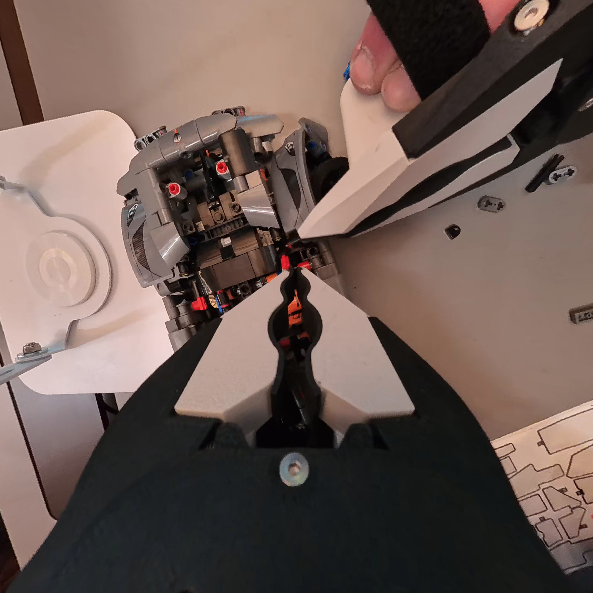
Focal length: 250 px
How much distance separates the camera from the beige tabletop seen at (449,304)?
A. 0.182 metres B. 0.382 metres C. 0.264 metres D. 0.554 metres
A
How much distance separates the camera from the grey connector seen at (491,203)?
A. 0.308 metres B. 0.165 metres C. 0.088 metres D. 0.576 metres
B
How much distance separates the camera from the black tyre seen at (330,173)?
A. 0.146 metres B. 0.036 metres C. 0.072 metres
A
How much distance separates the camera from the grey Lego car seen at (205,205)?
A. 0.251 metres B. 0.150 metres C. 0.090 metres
B
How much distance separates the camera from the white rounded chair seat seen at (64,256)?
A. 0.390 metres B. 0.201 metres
B
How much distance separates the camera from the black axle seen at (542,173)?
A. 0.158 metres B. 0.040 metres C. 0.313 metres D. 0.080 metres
A
